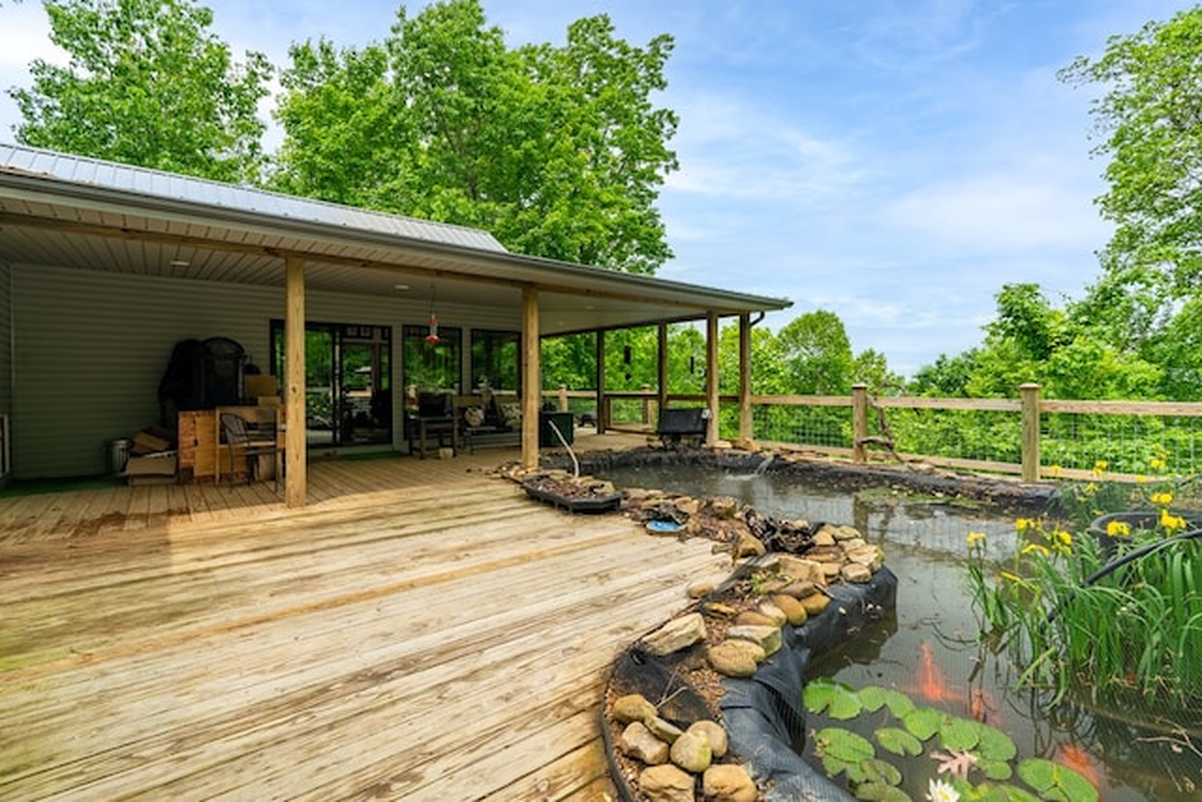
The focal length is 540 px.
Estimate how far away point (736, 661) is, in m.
2.178
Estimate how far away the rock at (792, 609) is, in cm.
268.9
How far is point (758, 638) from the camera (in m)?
2.344
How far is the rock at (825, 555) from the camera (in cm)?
362.3
